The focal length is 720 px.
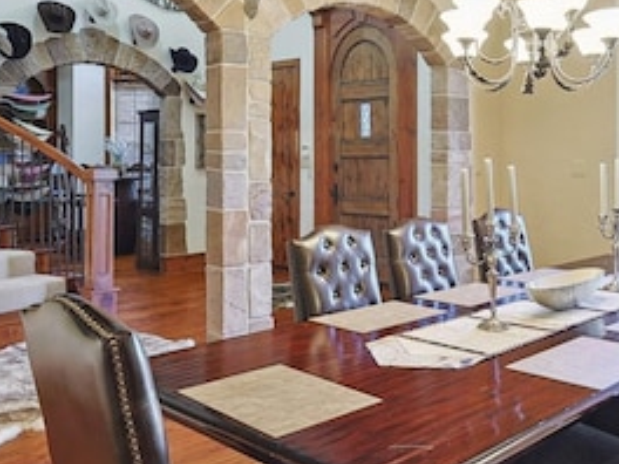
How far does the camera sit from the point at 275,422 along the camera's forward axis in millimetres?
1611

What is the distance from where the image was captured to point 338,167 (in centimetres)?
615

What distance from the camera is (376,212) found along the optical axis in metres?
5.78

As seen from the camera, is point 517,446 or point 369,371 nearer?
point 517,446

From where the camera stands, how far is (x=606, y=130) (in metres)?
4.42

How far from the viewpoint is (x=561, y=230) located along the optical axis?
15.5 ft

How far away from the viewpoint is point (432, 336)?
223cm

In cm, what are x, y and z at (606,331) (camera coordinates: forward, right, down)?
(219, 94, 32)

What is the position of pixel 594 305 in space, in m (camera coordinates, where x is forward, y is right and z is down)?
(2.51, 1.04, 0.27)

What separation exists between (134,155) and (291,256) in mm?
7695

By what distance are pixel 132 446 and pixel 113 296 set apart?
471cm

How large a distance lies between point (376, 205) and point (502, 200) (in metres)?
1.12

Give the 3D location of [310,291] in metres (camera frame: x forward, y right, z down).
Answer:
(2.71, 0.02, 0.21)

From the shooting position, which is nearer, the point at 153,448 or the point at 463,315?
the point at 153,448

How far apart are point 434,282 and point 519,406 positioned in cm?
155

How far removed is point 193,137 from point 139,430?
7.51m

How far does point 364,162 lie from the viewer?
5.87 meters

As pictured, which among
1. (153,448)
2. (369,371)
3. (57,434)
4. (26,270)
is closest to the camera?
(153,448)

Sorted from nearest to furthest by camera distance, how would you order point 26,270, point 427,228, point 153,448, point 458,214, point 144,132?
point 153,448, point 427,228, point 458,214, point 26,270, point 144,132

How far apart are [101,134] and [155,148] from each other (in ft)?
3.62

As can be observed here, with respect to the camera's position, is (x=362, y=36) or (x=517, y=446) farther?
(x=362, y=36)

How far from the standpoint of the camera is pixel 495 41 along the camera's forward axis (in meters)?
5.12

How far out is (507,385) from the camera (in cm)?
175
